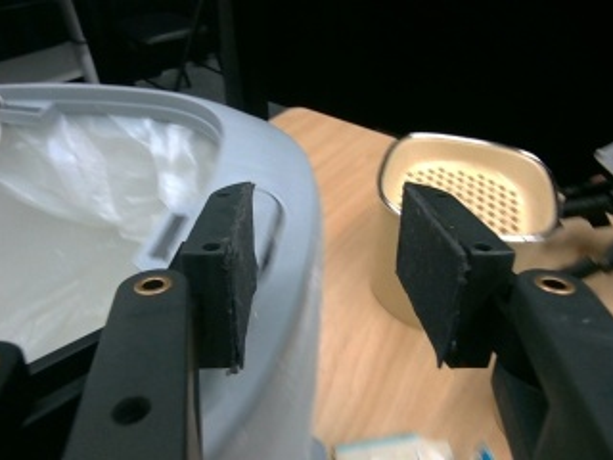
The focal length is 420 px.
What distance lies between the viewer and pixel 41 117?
195 millimetres

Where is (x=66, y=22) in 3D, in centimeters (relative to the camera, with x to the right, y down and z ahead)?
(-105.3, -91.0, 178.7)

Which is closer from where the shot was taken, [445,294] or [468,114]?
[445,294]

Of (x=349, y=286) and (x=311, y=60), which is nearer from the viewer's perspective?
(x=349, y=286)

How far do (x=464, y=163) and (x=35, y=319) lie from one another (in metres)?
0.374

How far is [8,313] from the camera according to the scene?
0.219m

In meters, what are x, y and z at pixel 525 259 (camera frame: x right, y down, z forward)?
(0.167, 0.023, 0.318)

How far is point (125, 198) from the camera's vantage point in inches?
8.55

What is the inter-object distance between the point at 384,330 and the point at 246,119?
279 millimetres

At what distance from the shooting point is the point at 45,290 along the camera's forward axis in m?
0.229

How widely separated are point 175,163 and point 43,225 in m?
0.090

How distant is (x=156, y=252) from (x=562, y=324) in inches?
3.64

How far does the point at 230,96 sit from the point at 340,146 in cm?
117.7

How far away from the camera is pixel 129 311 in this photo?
0.215 ft

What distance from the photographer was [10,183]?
0.208 m

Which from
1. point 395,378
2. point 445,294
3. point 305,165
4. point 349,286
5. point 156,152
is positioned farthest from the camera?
point 349,286

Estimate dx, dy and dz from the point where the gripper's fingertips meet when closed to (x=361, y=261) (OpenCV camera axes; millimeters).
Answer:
(52, 33, 347)

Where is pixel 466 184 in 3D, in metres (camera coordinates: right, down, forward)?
(0.149, -0.042, 0.391)

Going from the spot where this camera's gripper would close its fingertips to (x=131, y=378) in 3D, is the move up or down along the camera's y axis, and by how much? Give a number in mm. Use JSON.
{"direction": "down", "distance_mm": 17}

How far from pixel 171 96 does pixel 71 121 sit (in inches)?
2.15

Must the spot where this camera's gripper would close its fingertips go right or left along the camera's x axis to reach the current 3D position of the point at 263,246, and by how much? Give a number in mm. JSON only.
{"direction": "left", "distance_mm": 20}

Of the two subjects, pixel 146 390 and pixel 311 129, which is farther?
pixel 311 129

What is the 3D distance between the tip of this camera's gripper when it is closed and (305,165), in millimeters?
49

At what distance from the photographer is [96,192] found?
216mm

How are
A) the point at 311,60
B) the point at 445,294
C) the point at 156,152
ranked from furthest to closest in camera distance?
the point at 311,60, the point at 156,152, the point at 445,294

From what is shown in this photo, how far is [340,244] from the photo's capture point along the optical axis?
47.9 cm

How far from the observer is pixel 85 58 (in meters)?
1.859
